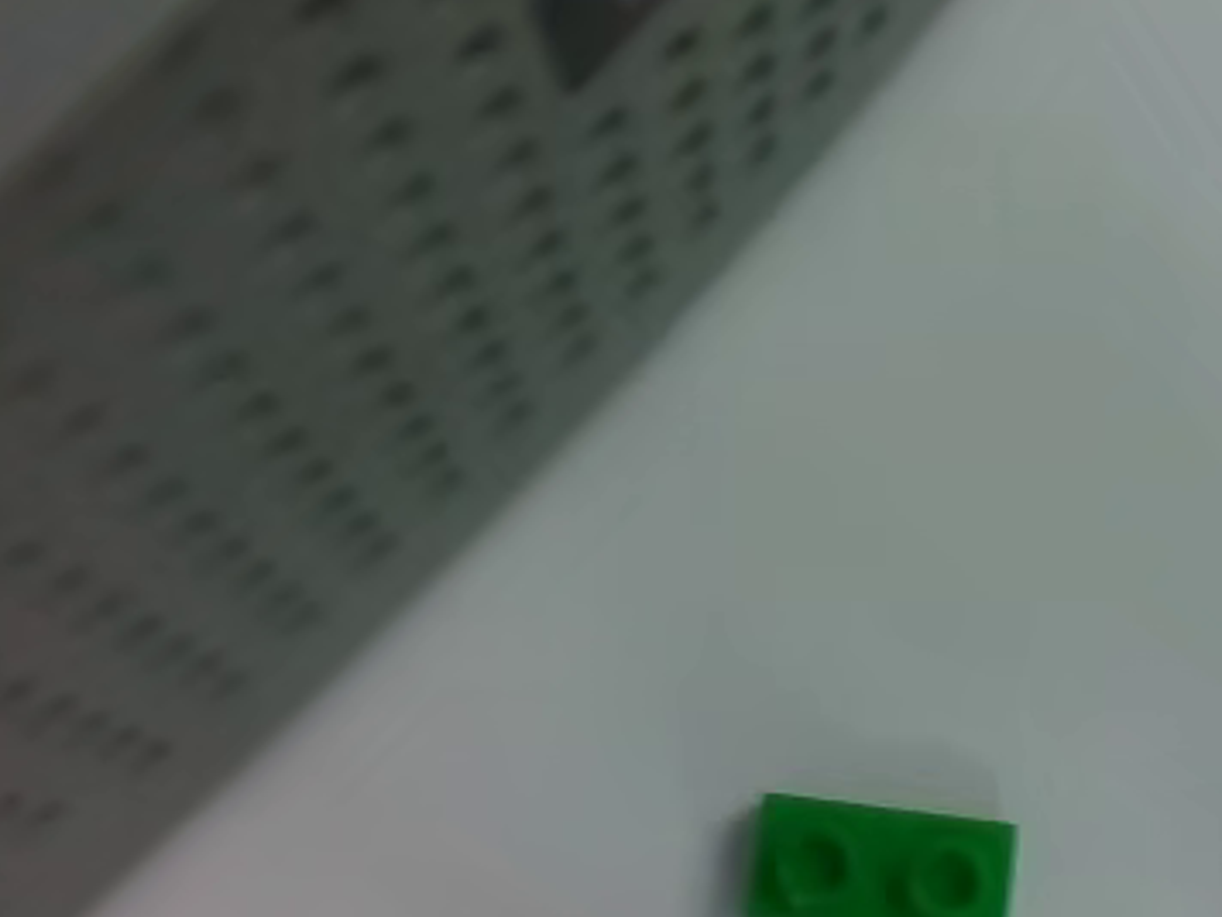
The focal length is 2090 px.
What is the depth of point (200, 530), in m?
0.183
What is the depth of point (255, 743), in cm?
24.2
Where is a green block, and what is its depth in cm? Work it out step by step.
Location: (842, 870)
Edge pixels: (754, 860), (1010, 892)
Apparent span = √((1010 − 754)² + (892 − 860)²) = 258 px
Actual span ≈ 3.0 cm
Depth = focal length × actual span ÷ apparent span = 2090 × 3.0 ÷ 258 = 24.3 cm
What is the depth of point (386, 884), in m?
0.252
